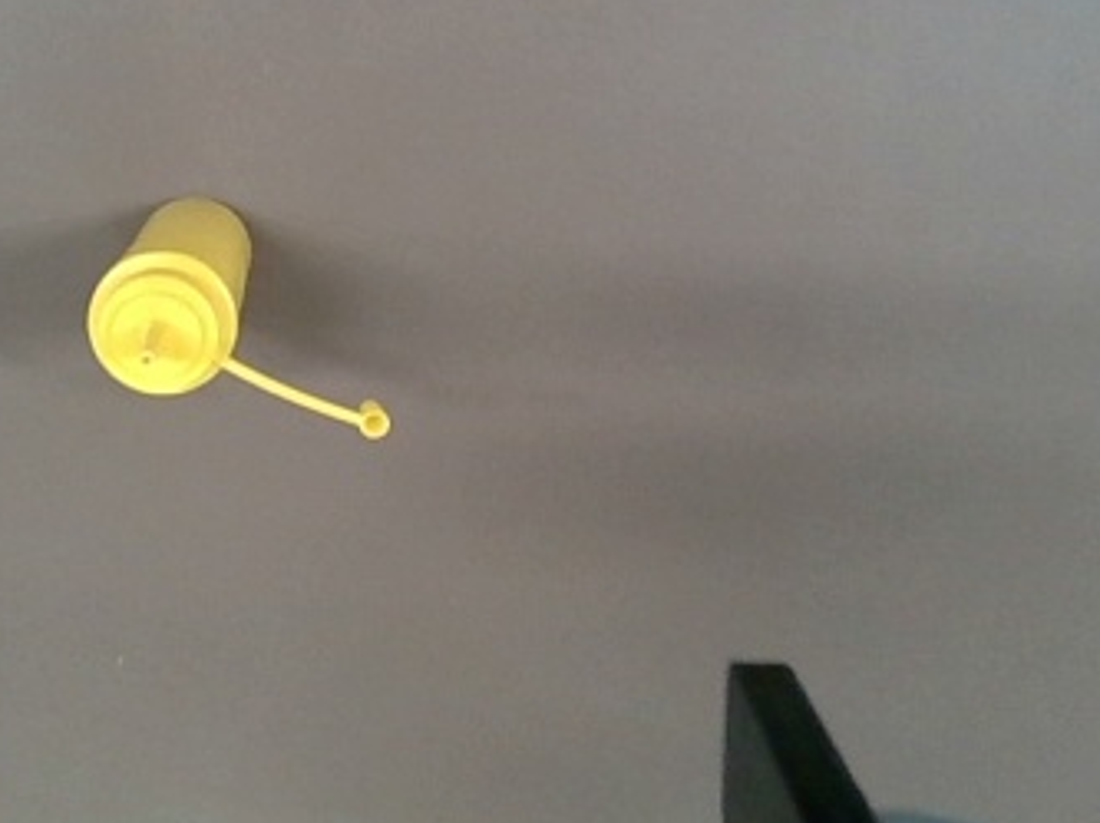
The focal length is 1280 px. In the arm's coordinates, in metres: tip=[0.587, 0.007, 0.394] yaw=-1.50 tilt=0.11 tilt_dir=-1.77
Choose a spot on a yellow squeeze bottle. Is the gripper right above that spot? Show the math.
Yellow squeeze bottle: pixel (163, 312)
Going straight down, the gripper lands at: (319, 235)
Offset right in the image ≈ -0.051 m
Offset up in the image ≈ -0.001 m
Image right, in the arm's axes = (cos(yaw), sin(yaw)) = (cos(-1.50), sin(-1.50)) = (0.071, -0.997)
Image up, in the arm's axes = (-sin(yaw), cos(yaw)) = (0.997, 0.071)
Move = offset right × image right + offset up × image up = -0.051 × (0.071, -0.997) + (-0.001) × (0.997, 0.071) = (-0.005, 0.051) m
Target = tip + move = (0.587, 0.007) + (-0.005, 0.051) = (0.582, 0.058) m
Length of the move = √((-0.005)² + 0.051²) = 0.051 m
Lined up (within 0.02 m)? 0.051 ≥ 0.02, so no
